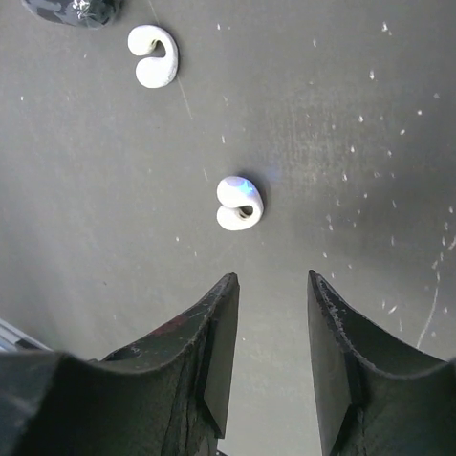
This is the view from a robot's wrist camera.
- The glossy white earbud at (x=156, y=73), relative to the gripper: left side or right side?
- Left.
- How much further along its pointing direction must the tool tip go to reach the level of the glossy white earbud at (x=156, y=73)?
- About 8.7cm.
